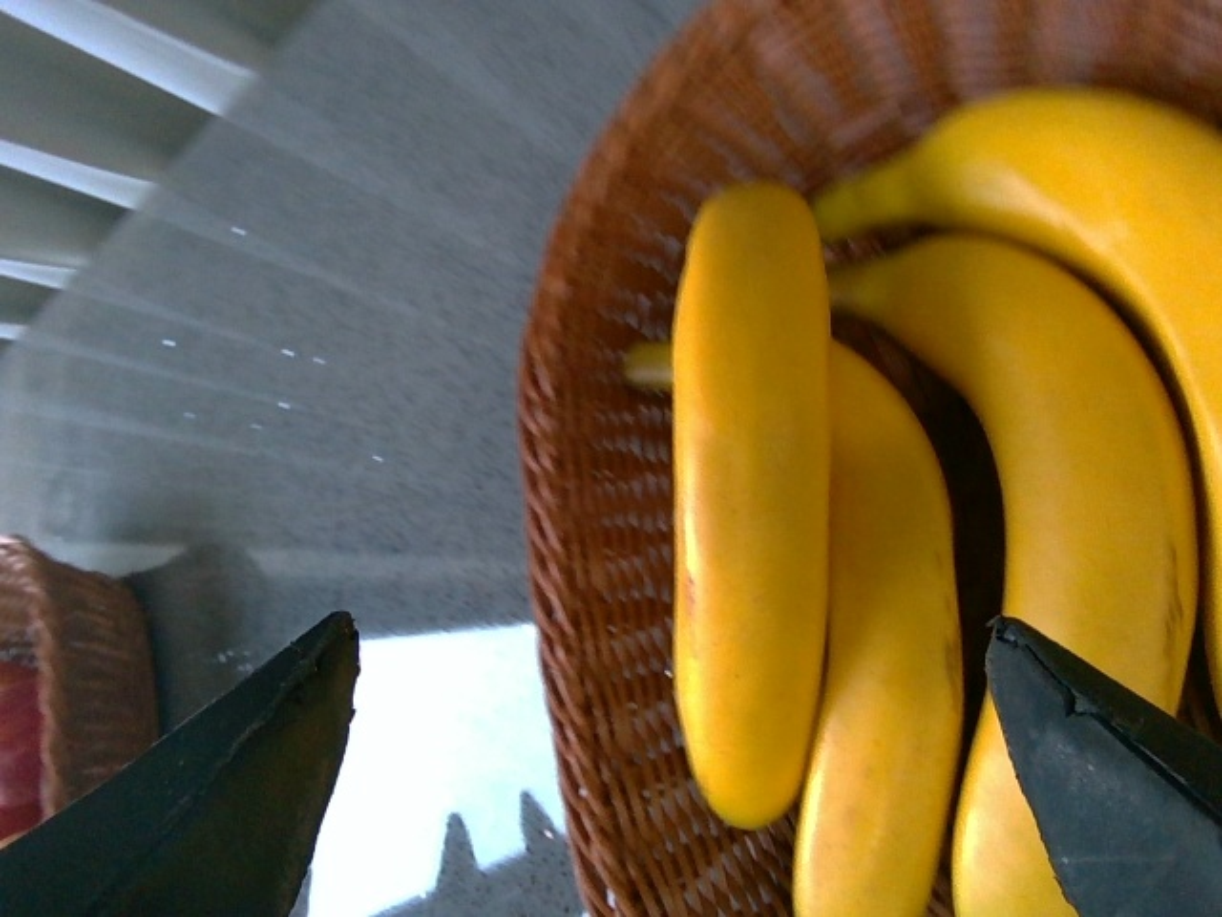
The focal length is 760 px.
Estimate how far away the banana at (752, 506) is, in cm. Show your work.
Actual span ≈ 3.3 cm
Edges: (676, 506), (827, 506)
Span in the image = 827 − 676 = 151 px
Depth = focal length × actual span / span in the image = 760 × 3.3 / 151 = 16.6 cm
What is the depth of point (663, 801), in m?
0.224
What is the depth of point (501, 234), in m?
0.364
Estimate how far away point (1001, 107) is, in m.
0.190
